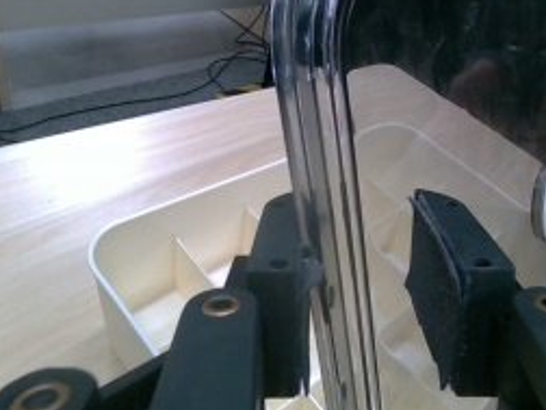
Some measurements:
pixel x=436, y=276 vs pixel x=152, y=126 closest: pixel x=436, y=276
closest to lens, pixel x=154, y=48 or pixel x=313, y=215: pixel x=313, y=215
pixel x=154, y=48 ↔ pixel x=436, y=276 distance: 78.0 inches
pixel x=66, y=53 observed depth: 68.4 inches
camera-nearest of pixel x=466, y=293 and pixel x=185, y=228: pixel x=466, y=293
